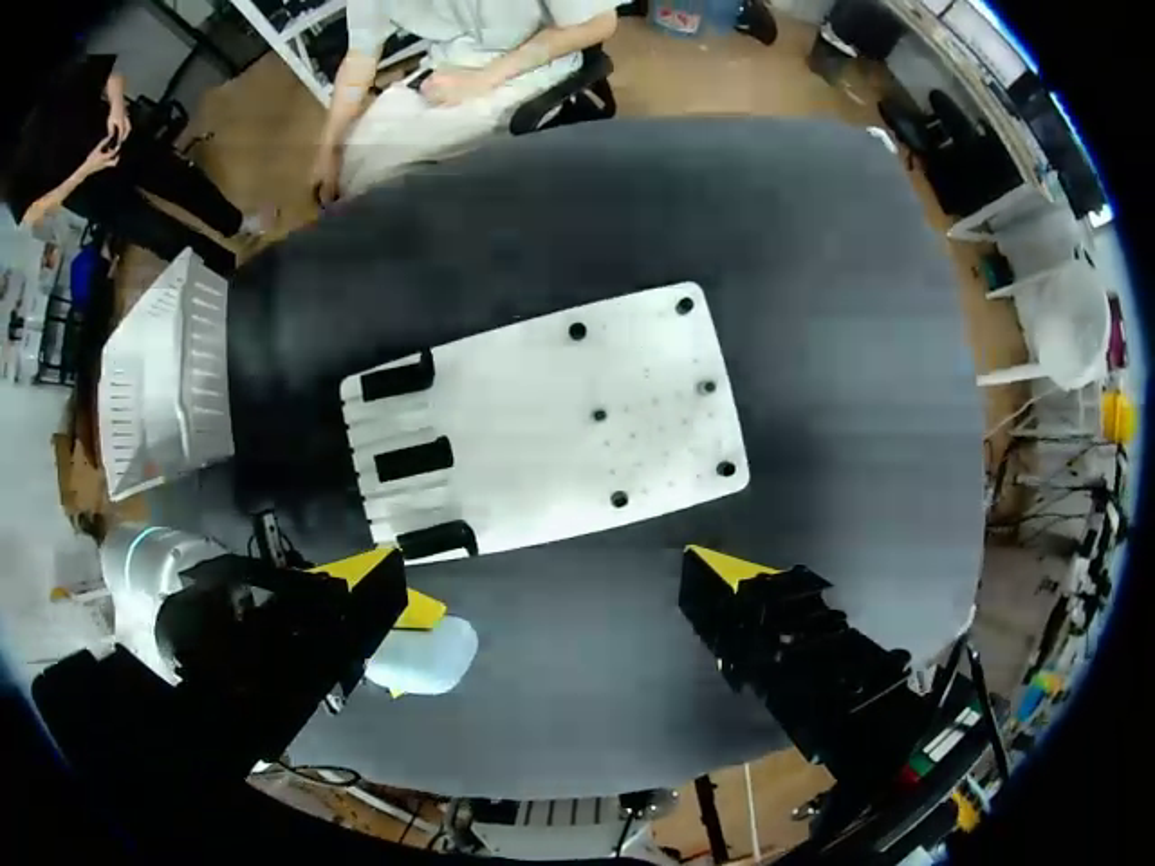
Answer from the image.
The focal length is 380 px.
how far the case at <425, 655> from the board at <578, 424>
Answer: 18.0cm
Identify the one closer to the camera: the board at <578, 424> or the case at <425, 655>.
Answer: the case
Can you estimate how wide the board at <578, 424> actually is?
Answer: 16.1cm
